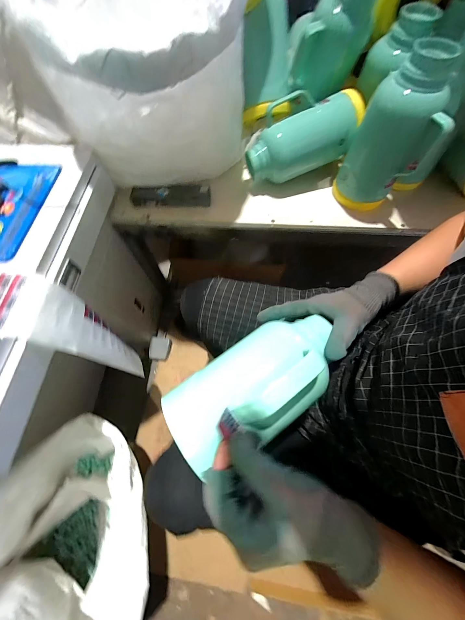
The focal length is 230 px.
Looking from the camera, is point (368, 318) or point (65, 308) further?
point (65, 308)

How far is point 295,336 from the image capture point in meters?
0.33

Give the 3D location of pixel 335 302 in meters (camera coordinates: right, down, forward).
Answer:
(0.152, -0.012, 0.345)

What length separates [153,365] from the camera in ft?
2.84

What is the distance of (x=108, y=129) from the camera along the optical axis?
421 mm

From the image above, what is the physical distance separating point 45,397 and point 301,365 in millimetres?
663

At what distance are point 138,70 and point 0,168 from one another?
1.261ft

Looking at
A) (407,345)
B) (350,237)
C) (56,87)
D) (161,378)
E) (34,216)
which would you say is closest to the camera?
(407,345)

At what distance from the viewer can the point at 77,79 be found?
340 millimetres

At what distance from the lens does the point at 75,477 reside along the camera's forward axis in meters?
0.66

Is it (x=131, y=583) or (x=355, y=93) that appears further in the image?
(x=355, y=93)

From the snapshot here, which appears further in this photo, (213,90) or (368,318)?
(213,90)

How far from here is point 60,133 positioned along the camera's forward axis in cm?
71.3

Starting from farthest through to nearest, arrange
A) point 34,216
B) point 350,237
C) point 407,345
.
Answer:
point 350,237 → point 34,216 → point 407,345

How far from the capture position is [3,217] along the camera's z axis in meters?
0.44

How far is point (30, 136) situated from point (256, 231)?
729mm

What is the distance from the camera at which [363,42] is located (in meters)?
0.55

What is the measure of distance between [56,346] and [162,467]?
10.59 inches

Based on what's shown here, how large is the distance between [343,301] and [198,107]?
0.43 m

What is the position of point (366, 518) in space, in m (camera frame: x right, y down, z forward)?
(0.131, 0.204, 0.227)

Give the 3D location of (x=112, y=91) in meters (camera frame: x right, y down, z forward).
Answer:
(-0.178, -0.326, 0.348)

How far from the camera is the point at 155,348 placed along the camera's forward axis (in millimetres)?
868

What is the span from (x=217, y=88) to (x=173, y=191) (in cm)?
21.9
